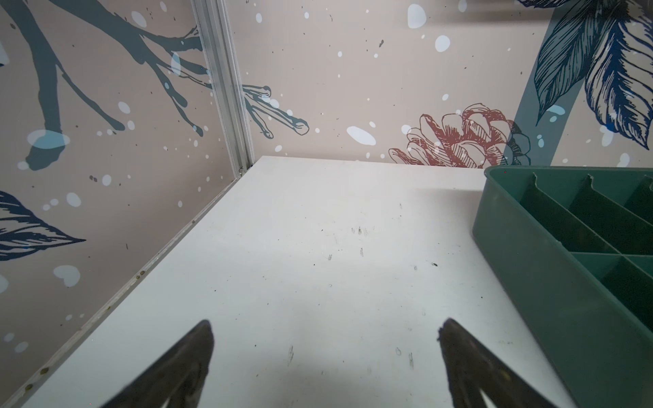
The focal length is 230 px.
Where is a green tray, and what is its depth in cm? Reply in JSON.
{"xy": [563, 230], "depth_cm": 22.8}
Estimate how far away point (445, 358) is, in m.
0.09
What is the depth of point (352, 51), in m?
0.41
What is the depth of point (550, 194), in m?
0.28
